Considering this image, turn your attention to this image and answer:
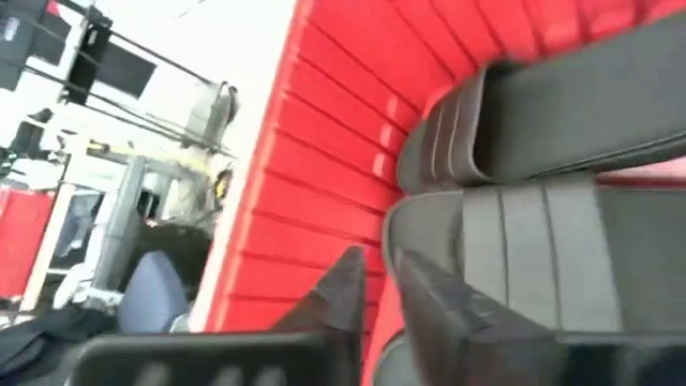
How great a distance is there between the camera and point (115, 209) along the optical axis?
2008 millimetres

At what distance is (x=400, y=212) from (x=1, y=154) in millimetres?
2435

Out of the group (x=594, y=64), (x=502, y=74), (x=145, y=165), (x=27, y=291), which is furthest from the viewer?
(x=145, y=165)

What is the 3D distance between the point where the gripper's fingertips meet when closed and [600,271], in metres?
0.131

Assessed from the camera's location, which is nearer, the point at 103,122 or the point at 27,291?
the point at 27,291

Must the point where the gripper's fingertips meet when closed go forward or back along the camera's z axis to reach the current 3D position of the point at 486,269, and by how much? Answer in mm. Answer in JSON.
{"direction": "forward", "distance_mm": 94}

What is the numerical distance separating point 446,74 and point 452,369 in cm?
34.9

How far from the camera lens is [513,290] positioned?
19.2 centimetres

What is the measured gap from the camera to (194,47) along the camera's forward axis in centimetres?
356.4

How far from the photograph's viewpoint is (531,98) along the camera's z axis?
243mm

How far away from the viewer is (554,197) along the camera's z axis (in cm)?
19.6

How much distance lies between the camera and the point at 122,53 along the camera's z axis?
2488 mm

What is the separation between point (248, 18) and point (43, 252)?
226.9 centimetres

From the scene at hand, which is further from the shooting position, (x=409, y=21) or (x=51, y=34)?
(x=51, y=34)

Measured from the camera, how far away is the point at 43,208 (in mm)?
1725

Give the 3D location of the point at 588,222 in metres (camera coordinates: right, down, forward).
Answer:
(0.127, 0.014, 0.180)

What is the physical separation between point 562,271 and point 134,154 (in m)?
2.538

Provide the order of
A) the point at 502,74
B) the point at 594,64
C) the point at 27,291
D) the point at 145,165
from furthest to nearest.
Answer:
the point at 145,165 > the point at 27,291 > the point at 502,74 > the point at 594,64

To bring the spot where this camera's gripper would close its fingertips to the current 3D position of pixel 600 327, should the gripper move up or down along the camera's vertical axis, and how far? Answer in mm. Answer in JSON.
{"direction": "down", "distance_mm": 44}

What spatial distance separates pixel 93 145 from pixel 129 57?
93.9 cm

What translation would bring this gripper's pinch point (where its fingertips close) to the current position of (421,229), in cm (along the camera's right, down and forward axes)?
(4.5, 0.5, 14.4)

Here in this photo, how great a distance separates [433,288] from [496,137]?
0.682 feet

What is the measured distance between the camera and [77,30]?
75.42 inches

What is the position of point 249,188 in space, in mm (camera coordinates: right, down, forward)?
(-70, -6, 253)

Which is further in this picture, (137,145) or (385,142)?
(137,145)

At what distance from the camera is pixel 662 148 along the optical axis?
0.180 m

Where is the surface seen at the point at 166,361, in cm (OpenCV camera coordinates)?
(-1.8, 1.7, 3.5)
